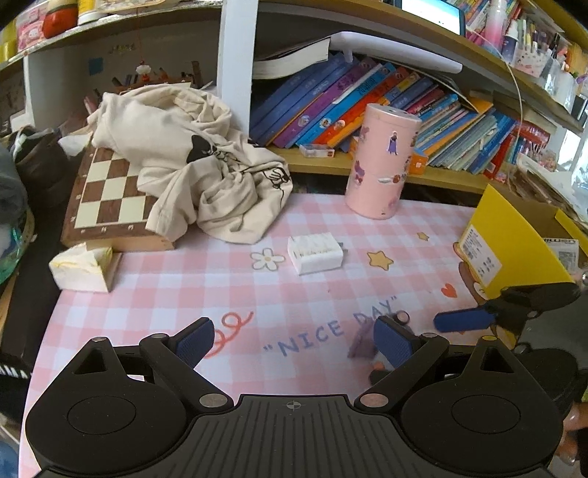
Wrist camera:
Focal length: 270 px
Judging by eye, pixel x=274, y=390 is 20cm from the camera.
The photo places pixel x=314, y=30 at a depth of 45cm.
The range from the camera to pixel x=277, y=343 is 24cm.
The distance between the camera and pixel x=330, y=314 comes out to 27cm.
Looking at pixel x=193, y=265 and pixel x=215, y=380, what sits nearer the lens is pixel x=215, y=380.
Pixel x=215, y=380 lies at a distance from pixel x=314, y=30 of about 64cm.
Pixel x=92, y=293 has a depth from the camera of 24cm.
